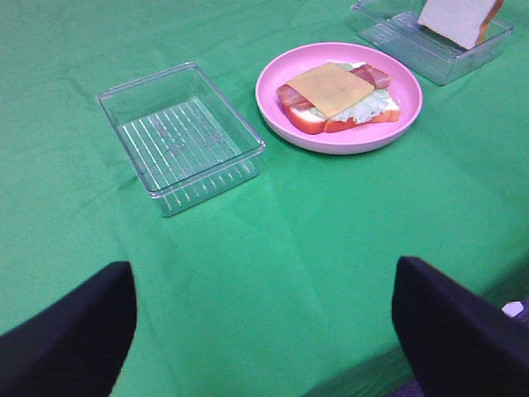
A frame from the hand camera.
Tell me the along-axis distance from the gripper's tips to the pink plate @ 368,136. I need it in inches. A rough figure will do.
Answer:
15 inches
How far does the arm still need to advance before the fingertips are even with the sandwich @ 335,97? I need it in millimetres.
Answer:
413 millimetres
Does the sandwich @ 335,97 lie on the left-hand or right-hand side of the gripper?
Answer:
right
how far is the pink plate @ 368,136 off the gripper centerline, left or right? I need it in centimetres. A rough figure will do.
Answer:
14 centimetres right
